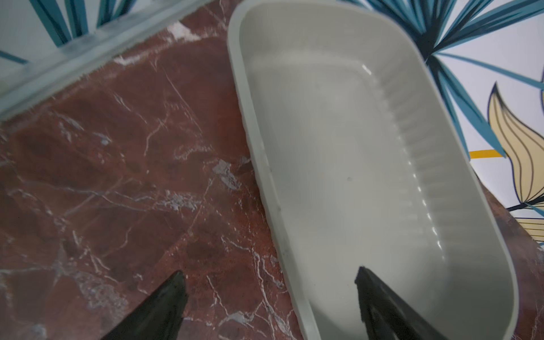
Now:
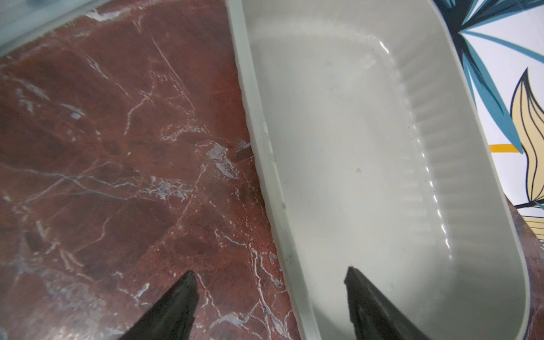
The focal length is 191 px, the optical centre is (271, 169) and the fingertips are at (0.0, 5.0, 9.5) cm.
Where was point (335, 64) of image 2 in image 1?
[323, 86]
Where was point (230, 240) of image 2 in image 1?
[235, 245]
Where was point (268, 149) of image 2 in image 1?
[265, 162]
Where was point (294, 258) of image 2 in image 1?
[289, 257]
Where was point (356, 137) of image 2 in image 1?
[346, 150]
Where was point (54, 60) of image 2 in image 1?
[88, 98]
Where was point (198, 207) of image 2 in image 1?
[206, 216]
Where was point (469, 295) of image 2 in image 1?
[463, 294]
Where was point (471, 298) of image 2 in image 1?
[465, 296]
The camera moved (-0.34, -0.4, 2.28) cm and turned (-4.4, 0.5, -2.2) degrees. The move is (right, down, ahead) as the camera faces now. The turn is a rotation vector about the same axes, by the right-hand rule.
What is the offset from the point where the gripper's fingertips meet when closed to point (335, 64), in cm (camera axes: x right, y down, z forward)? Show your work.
Match in image 1: (323, 86)
Lens distortion: small
With the camera's turn undone = (323, 86) rotated by (4.4, -0.5, 2.2) degrees = (327, 70)
Parallax in x = 327 - 335 = -8 px, too small to triangulate
Depth ≈ 22.9 cm
Right of the camera ≈ 7.7 cm
Down from the camera ≈ -11.8 cm
From the fingertips = (right, down, depth) - fingertips = (7.7, -11.8, 22.9) - (0.0, 5.0, 9.5) = (7.7, -16.8, 13.4) cm
Would closing now pinch that exact spot? no
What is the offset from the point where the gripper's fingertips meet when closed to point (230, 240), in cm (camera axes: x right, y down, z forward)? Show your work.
Match in image 1: (235, 245)
Lens distortion: small
With the camera's turn undone = (235, 245) rotated by (4.4, -0.5, 2.2) degrees = (232, 227)
Parallax in y = 227 - 240 = -13 px
Pixels from centre = 227 - 169 = 58 px
Depth = (focal length * move down - pixels from centre * move ahead) / parallax = (191 * (-0.4) - 58 * 2.28) / (-13) = (-76.4 - 132.24) / (-13) = -208.64 / (-13) = 16.0 cm
Right of the camera ≈ -3.5 cm
Down from the camera ≈ 5.6 cm
From the fingertips = (right, down, depth) - fingertips = (-3.5, 5.6, 16.0) - (0.0, 5.0, 9.5) = (-3.5, 0.6, 6.5) cm
Would closing now pinch that exact spot? no
